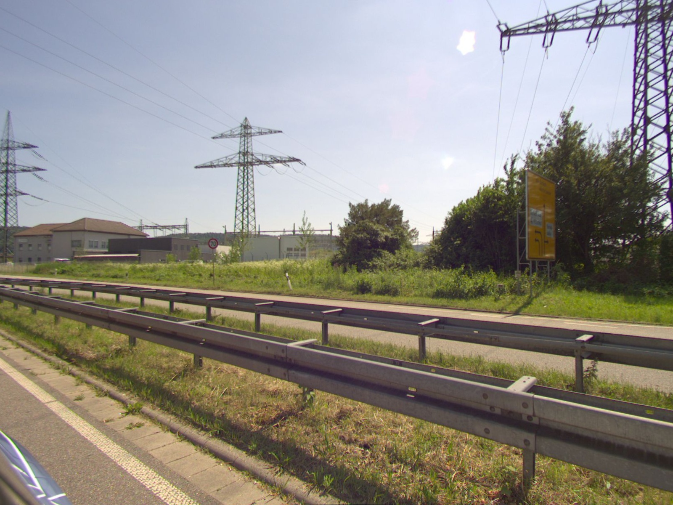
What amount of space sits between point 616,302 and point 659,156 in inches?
598

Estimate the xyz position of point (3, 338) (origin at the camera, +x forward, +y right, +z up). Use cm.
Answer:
(826, -630, -159)

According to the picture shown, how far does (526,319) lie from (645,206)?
11425 mm

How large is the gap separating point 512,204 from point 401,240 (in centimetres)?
1016

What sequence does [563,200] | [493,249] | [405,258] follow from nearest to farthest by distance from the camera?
1. [563,200]
2. [493,249]
3. [405,258]

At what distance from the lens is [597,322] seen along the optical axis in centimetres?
1232

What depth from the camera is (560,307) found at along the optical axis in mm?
14189

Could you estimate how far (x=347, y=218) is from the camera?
36.0 meters

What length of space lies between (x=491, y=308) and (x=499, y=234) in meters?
12.3

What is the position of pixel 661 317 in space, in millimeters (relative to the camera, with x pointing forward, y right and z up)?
(12127, 9740, -1878)

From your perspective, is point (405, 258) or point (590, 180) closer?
point (590, 180)

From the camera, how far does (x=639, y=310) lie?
1287cm

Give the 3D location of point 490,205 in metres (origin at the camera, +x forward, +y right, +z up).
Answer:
(24.98, 9.32, 2.77)

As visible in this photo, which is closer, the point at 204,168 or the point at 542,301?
the point at 542,301

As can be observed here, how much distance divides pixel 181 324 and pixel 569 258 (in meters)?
21.3

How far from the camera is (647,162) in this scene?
18.9 metres

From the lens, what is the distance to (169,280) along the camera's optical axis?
35696 mm

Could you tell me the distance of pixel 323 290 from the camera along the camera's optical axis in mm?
22364

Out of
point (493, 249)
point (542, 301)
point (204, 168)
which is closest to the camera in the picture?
point (542, 301)

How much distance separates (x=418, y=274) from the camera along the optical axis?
2369 cm

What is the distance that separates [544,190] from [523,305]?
5.06 meters

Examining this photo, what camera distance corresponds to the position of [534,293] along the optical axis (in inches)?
638

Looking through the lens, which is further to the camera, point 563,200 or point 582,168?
point 563,200
